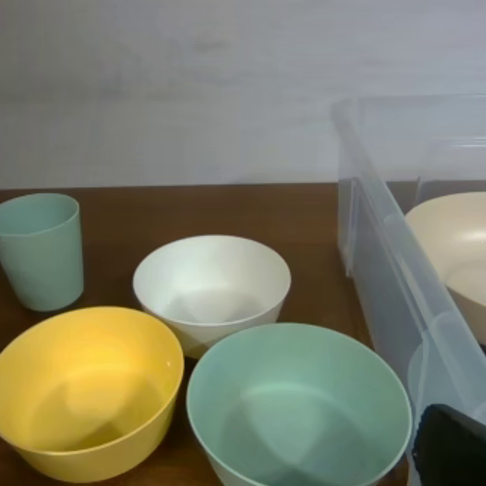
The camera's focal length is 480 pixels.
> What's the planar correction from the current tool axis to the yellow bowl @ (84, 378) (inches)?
2.9 in left and 5.2 in down
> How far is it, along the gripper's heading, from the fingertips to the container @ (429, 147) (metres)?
Around 0.366 m
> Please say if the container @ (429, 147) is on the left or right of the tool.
Right
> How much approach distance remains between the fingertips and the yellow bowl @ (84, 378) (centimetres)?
Around 17.7 cm
